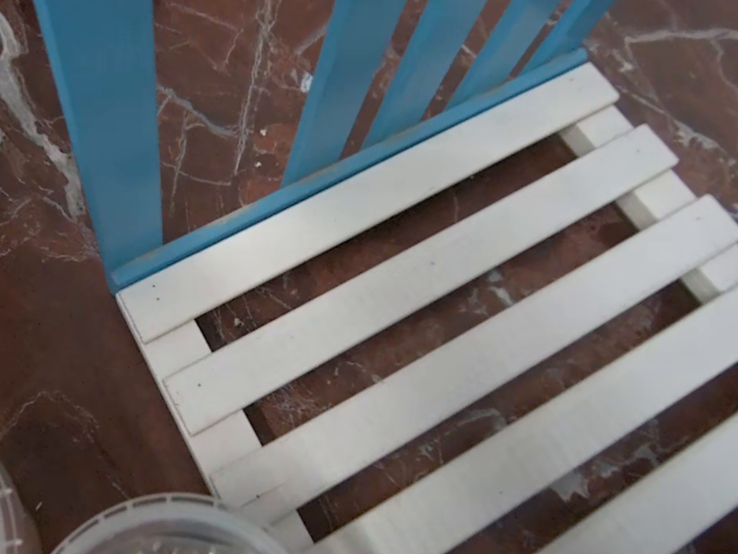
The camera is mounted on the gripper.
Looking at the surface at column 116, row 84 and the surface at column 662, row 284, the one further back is the surface at column 662, row 284.
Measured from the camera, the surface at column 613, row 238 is 24.3 centimeters away.
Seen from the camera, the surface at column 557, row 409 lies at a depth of 19.2 centimeters.
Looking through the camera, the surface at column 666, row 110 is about 29.7 centimeters away.
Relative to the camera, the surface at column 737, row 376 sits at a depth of 23.2 centimeters.
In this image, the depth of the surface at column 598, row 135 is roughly 25.2 centimeters.
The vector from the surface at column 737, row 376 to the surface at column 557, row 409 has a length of 7.8 centimeters.
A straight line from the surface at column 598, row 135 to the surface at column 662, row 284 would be 6.1 centimeters long.
